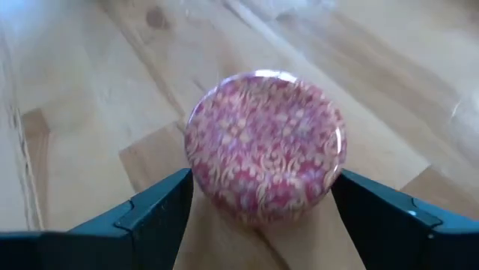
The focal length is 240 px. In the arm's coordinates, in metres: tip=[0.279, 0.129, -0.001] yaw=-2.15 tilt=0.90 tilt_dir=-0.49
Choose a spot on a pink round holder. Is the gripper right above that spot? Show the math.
Pink round holder: at (265, 136)
Spot straight below the gripper: (268, 176)
Gap right in the image: about 0.001 m
Gap up in the image: about 0.006 m
Image right, in the arm's axes = (cos(yaw), sin(yaw)) = (cos(-2.15), sin(-2.15)) = (-0.547, -0.837)
Image up, in the arm's axes = (-sin(yaw), cos(yaw)) = (0.837, -0.547)
Move = gap right * image right + gap up * image up = 0.001 * (-0.547, -0.837) + 0.006 * (0.837, -0.547) = (0.004, -0.004) m
Target = tip + move = (0.279, 0.129) + (0.004, -0.004) = (0.283, 0.125) m
Distance to move = sqrt(0.004^2 + (-0.004)^2) = 0.006 m
Lined up (within 0.02 m)? 0.006 < 0.02, so yes
